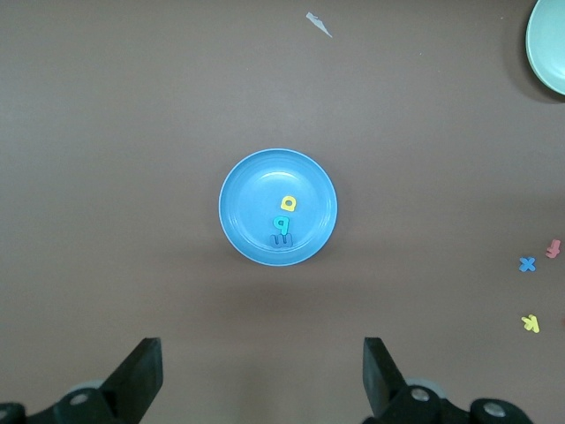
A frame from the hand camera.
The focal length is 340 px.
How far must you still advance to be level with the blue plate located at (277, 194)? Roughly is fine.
43 centimetres
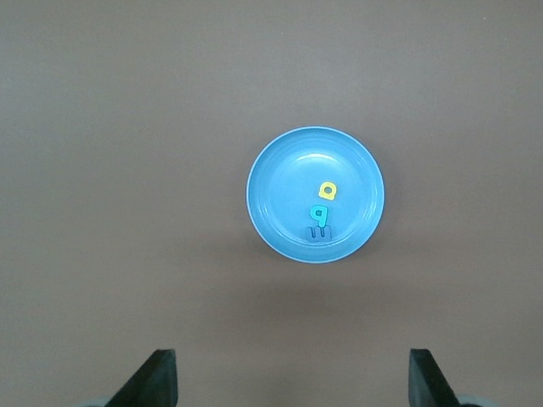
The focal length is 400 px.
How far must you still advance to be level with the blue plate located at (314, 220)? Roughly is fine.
42 centimetres
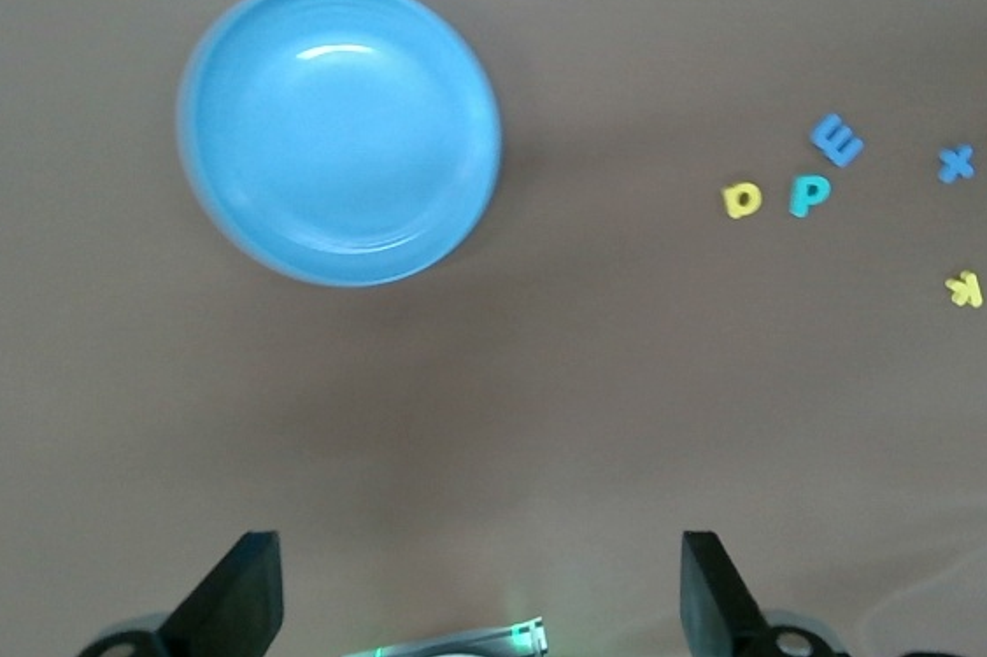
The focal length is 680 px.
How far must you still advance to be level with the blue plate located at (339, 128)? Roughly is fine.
30 centimetres
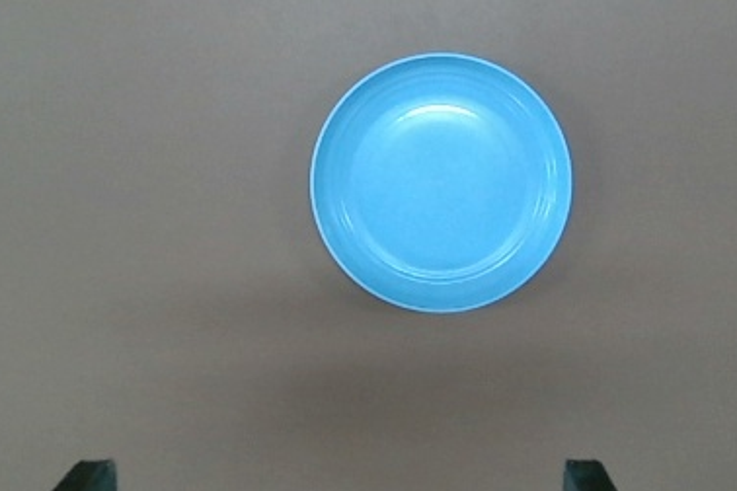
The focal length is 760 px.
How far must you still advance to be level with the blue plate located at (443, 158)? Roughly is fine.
43 centimetres
